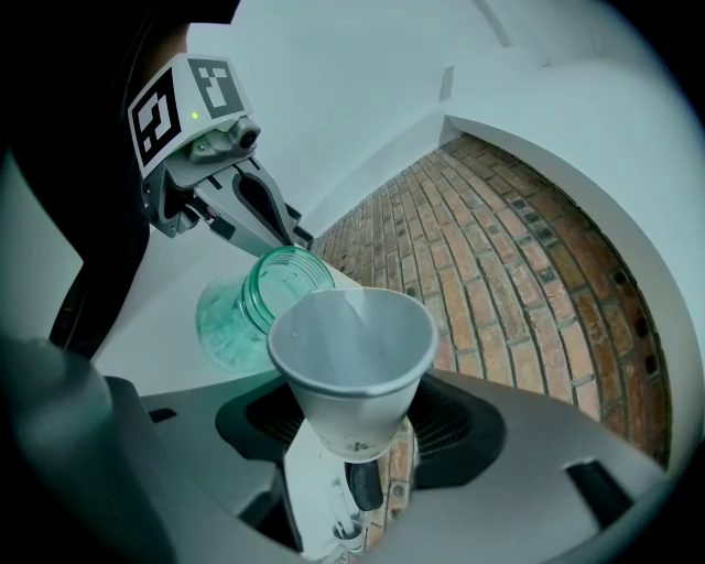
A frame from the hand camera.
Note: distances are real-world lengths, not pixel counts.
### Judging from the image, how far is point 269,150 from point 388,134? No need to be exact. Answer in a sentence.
From point 269,150 to point 388,134 it is 86 centimeters.

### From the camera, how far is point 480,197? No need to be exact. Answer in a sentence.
The depth at point 480,197 is 45 centimeters.

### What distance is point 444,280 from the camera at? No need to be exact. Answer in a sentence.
Point 444,280 sits 43 centimeters from the camera.

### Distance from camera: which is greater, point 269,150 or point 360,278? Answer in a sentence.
Between point 269,150 and point 360,278, the one lying at greater depth is point 269,150.

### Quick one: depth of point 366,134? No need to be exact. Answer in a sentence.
The depth at point 366,134 is 85 centimeters.

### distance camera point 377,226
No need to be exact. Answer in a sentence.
Point 377,226 appears at a camera distance of 81 centimeters.

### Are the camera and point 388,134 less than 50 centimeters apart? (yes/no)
No.

